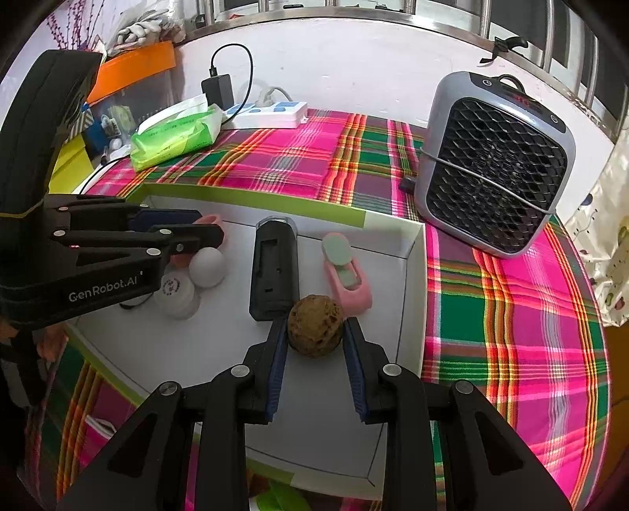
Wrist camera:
**Check if the spot at pixel column 226, row 176 is closer to camera than the black case located at column 274, row 271. Reply YES or NO.**
NO

**The black case located at column 274, row 271 from the brown walnut located at column 315, row 331, distance?**
roughly 5 cm

**I'm wondering how far the pink sharpener located at column 346, row 271 is from the spot at pixel column 217, row 170.**
roughly 20 cm

**quick q: the spot at pixel column 245, row 317 farther from cam than the brown walnut located at column 315, row 331? Reply YES or NO.**
YES

**From the camera's point of view, which is nearer: the spot at pixel column 311, row 216 or the pink sharpener located at column 346, row 271?**
the pink sharpener located at column 346, row 271

**What is the depth value of the spot at pixel column 425, row 182?**
roughly 16 cm

**I'd like the distance from the camera to the spot at pixel column 503, row 182.**
roughly 12 cm

**Guess how far the spot at pixel column 217, row 170 is from the lens.**
roughly 24 cm

